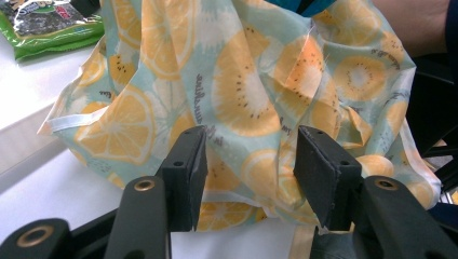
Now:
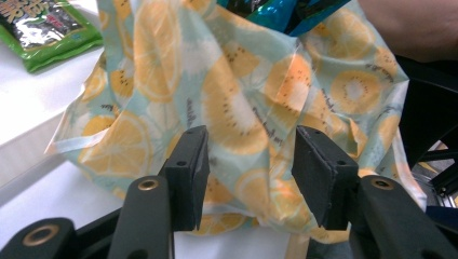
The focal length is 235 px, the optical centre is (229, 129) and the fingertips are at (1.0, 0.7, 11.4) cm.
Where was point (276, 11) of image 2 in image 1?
out of view
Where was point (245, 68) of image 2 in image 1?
[254, 50]
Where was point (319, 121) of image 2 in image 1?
[330, 109]
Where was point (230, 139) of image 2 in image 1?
[239, 121]
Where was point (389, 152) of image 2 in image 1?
[397, 140]
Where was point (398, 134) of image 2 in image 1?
[405, 121]
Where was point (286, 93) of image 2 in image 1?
[297, 78]
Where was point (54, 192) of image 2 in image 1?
[48, 186]
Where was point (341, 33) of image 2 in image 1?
[346, 19]
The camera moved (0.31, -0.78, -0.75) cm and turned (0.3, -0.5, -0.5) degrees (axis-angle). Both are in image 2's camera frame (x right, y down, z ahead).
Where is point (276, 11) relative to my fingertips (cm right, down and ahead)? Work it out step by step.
Same point in image 1: out of view, so can't triangulate
Estimated depth ≈ 15.0 cm
Right of the camera = (x − centre x) × depth / focal length = (276 − 229) × 15.0 / 235 = 3.0 cm
Down from the camera = (y − centre y) × depth / focal length = (11 − 129) × 15.0 / 235 = -7.5 cm
Offset = (right, down, depth) − fingertips = (3.0, -7.5, 15.0) − (1.0, 0.7, 11.4) = (2.0, -8.2, 3.6) cm
If I closed now, would that point be between the fingertips? no
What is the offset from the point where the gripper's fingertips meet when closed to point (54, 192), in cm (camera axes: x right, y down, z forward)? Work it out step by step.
Same point in image 1: (48, 186)
Lens distortion: small
Without the rotation = (48, 186) rotated by (-0.3, 0.5, 0.5) degrees = (51, 185)
Parallax in y = 185 − 192 = -7 px, too small to triangulate
Estimated depth ≈ 17.9 cm
Right of the camera ≈ -13.5 cm
Down from the camera ≈ 4.9 cm
Offset = (right, down, depth) − fingertips = (-13.5, 4.9, 17.9) − (1.0, 0.7, 11.4) = (-14.5, 4.2, 6.5) cm
If I closed now, would that point be between the fingertips? no
